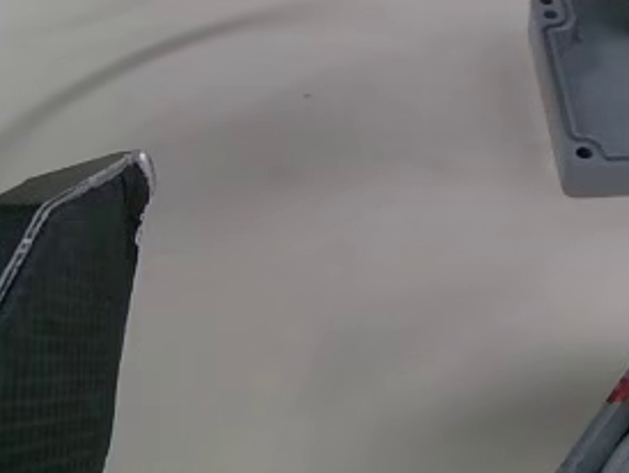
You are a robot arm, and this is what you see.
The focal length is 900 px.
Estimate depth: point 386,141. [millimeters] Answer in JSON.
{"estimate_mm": 256}
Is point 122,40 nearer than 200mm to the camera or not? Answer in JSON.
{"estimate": false}
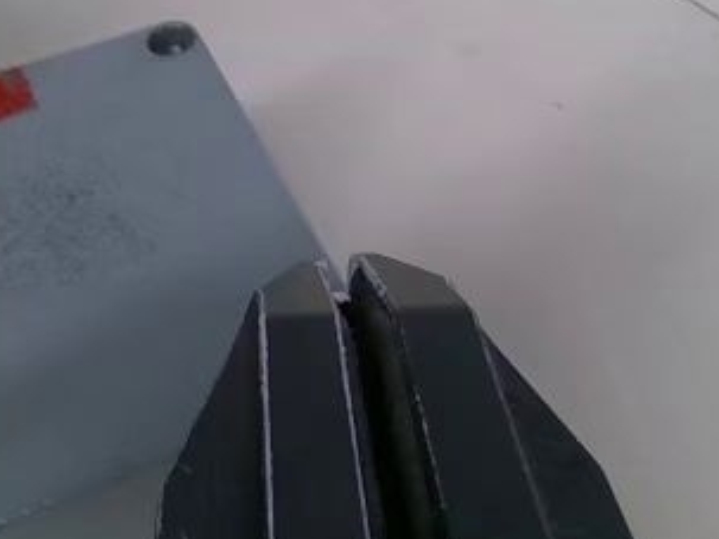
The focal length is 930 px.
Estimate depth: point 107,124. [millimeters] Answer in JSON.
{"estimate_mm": 127}
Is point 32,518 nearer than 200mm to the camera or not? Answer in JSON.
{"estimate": true}
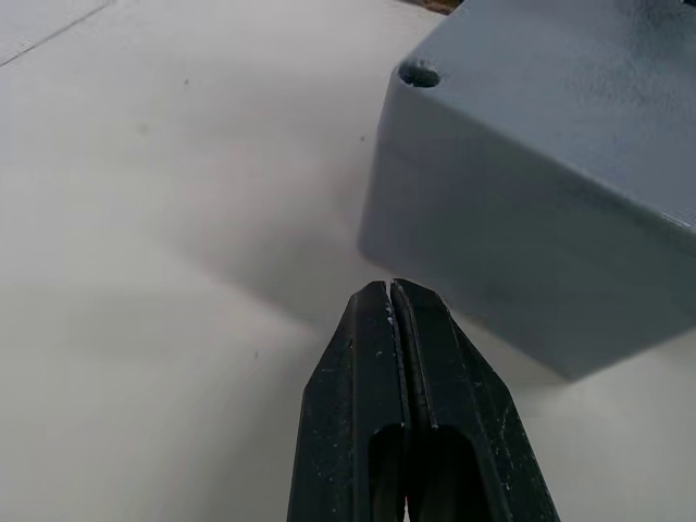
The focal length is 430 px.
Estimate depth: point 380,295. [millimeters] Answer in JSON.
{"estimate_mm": 86}
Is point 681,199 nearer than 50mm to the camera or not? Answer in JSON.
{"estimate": false}
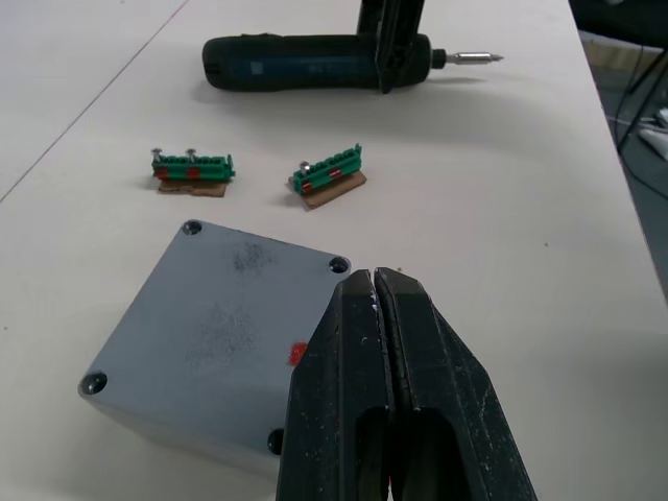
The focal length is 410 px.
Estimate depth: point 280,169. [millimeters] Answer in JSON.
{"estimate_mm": 273}
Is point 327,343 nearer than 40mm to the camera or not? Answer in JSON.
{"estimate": false}
